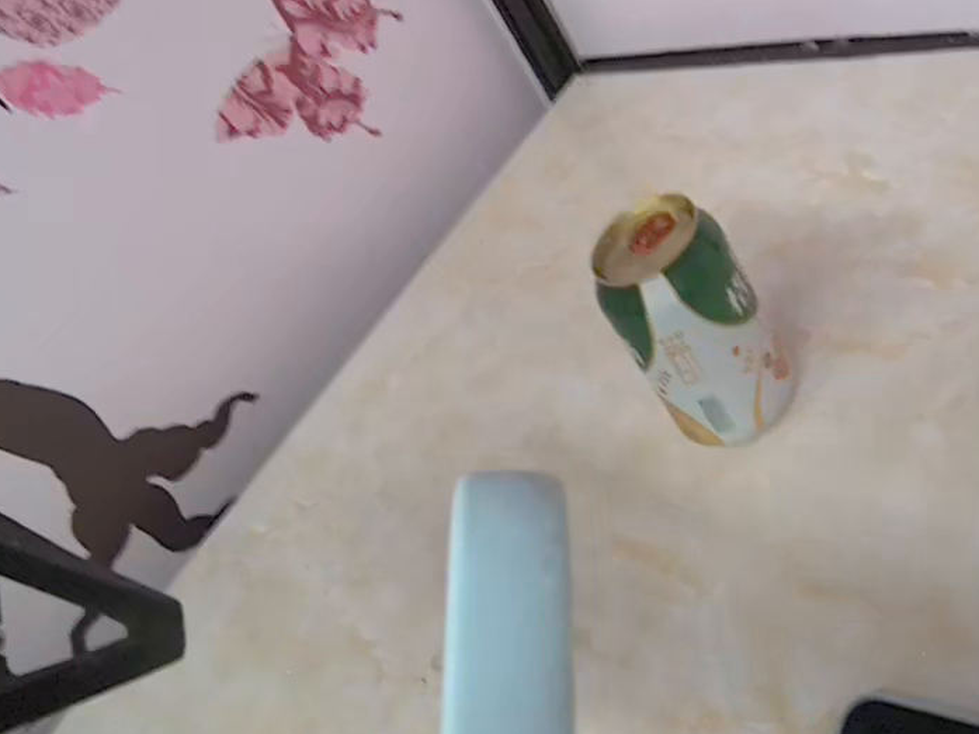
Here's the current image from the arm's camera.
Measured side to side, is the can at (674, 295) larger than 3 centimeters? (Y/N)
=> Y
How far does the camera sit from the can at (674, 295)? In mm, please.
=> 421 millimeters
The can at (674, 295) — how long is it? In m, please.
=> 0.121 meters
